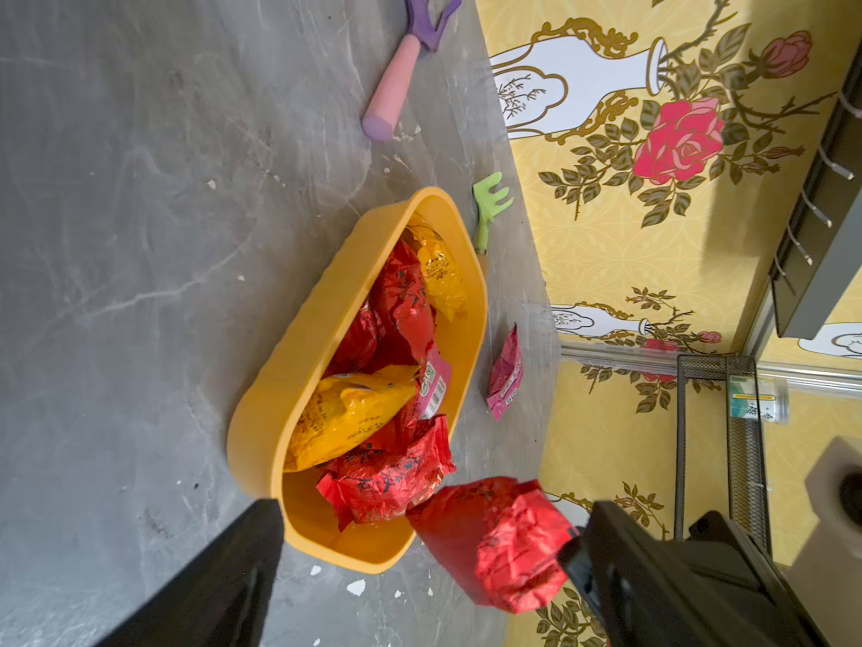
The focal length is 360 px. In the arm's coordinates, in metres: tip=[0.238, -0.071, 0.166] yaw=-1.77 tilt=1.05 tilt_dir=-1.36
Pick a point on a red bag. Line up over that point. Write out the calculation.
Red bag: at (492, 529)
Spot straight below the gripper: (149, 403)
Error right in the image ≈ 0.065 m
Error up in the image ≈ -0.045 m
Image right, in the arm's axes = (cos(yaw), sin(yaw)) = (cos(-1.77), sin(-1.77)) = (-0.198, -0.980)
Image up, in the arm's axes = (-sin(yaw), cos(yaw)) = (0.980, -0.198)
Move = error right × image right + error up × image up = 0.065 × (-0.198, -0.980) + (-0.045) × (0.980, -0.198) = (-0.057, -0.055) m
Goal = tip + move = (0.238, -0.071) + (-0.057, -0.055) = (0.181, -0.126) m
Length of the move = √((-0.057)² + (-0.055)²) = 0.079 m
Lined up already (within 0.02 m)? 0.079 ≥ 0.02, so no
